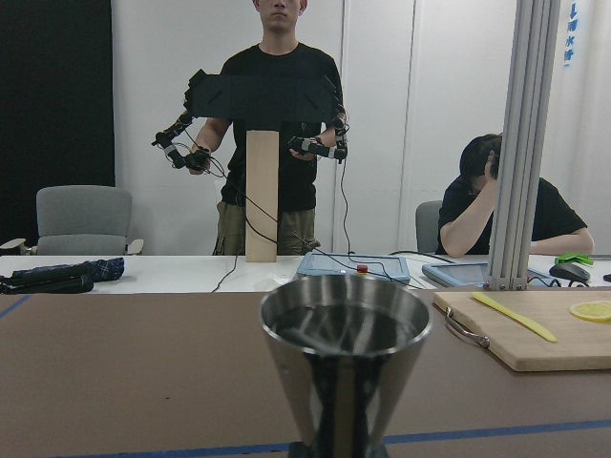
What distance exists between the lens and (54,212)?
2179mm

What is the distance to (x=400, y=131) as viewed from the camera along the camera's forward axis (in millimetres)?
2687

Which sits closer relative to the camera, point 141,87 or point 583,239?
point 583,239

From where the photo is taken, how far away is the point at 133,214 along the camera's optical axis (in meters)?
2.54

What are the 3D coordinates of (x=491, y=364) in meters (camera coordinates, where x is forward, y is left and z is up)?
(0.516, -0.215, -0.154)

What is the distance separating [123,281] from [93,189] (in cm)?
130.7

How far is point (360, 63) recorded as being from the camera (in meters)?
2.57

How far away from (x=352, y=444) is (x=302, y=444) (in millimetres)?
26

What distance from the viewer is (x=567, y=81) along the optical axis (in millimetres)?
2457

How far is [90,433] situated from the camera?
1.209 feet

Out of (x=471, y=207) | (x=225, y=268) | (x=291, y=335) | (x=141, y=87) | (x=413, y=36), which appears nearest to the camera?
(x=291, y=335)

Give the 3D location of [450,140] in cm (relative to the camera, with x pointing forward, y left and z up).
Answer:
(275.0, -89.2, 56.3)

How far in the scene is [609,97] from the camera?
239.1 centimetres

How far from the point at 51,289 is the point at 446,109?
7.911ft

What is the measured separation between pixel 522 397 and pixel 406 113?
2.42 metres

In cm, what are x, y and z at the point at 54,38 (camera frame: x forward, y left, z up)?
(222.2, 126.3, 97.2)

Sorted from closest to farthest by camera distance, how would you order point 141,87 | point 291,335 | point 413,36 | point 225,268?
point 291,335, point 225,268, point 141,87, point 413,36

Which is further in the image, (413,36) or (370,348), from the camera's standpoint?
(413,36)

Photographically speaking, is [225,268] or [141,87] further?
[141,87]

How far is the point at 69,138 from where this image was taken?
2.33 meters

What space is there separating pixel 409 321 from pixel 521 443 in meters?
0.27

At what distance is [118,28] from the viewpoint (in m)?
2.35

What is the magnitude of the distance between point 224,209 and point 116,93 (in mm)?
1222
